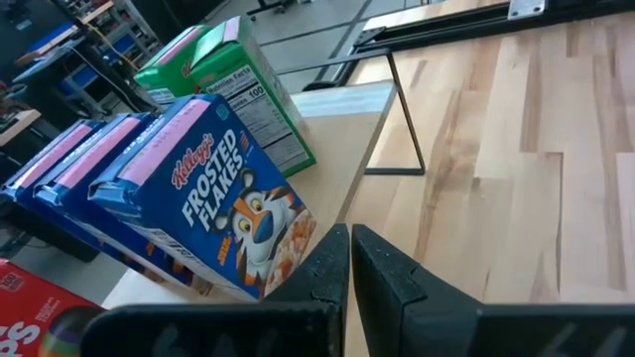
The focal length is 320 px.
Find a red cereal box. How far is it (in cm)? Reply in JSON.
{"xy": [47, 313], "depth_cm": 15.7}
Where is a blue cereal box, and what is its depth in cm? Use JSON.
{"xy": [194, 187], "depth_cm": 15.6}
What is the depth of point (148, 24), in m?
4.796
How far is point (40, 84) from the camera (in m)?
2.537
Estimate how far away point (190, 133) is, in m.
0.153
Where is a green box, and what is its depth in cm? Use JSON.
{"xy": [232, 72], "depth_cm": 23.5}
